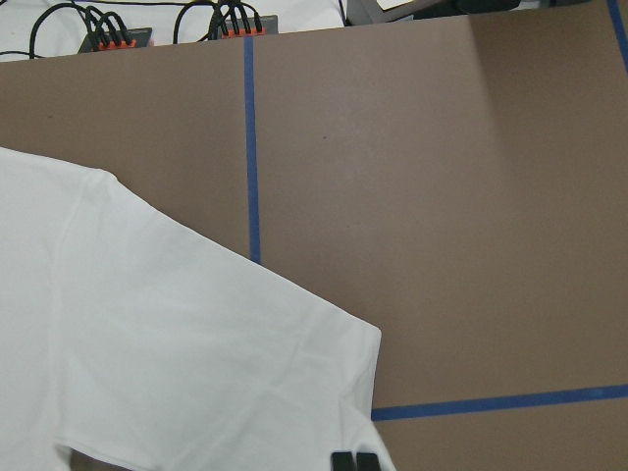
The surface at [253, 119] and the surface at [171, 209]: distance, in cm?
12.6 centimeters
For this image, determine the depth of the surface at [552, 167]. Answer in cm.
44.5 centimeters
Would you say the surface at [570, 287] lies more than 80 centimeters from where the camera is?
nope
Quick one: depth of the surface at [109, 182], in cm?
45.6 centimeters
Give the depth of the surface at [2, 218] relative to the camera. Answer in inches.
17.7 inches
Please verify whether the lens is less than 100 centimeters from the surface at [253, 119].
yep
